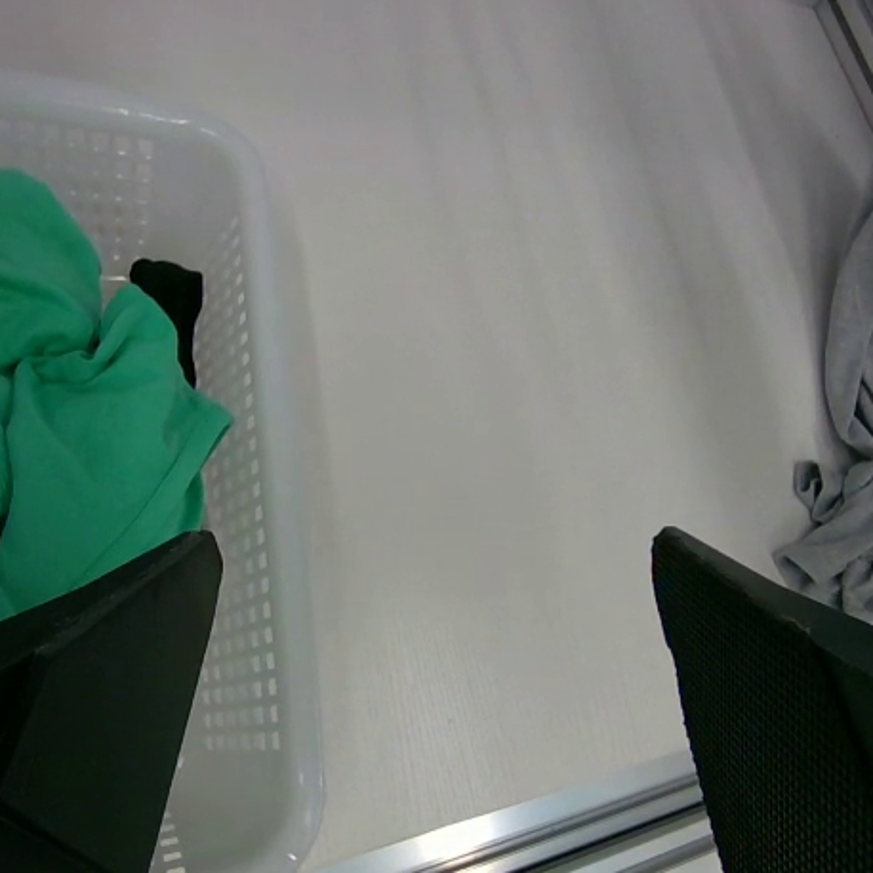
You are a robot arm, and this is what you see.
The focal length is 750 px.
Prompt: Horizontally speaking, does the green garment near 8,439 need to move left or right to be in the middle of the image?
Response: right

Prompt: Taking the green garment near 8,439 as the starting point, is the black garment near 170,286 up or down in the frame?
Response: up

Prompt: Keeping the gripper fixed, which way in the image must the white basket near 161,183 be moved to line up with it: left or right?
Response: right

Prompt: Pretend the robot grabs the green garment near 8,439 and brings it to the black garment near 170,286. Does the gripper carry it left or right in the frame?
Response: right

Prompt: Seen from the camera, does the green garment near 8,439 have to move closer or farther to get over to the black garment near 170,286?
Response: farther

